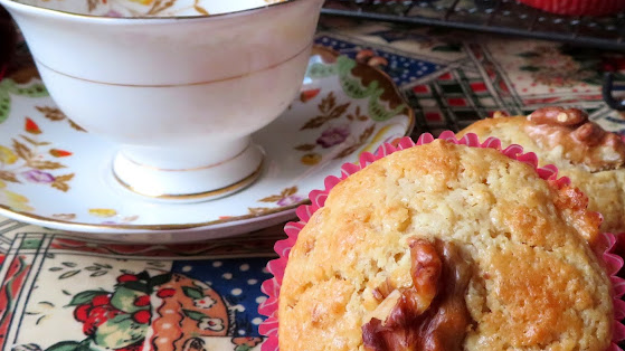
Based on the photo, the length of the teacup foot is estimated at 4.0cm.
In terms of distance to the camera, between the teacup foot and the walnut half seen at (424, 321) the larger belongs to the teacup foot.
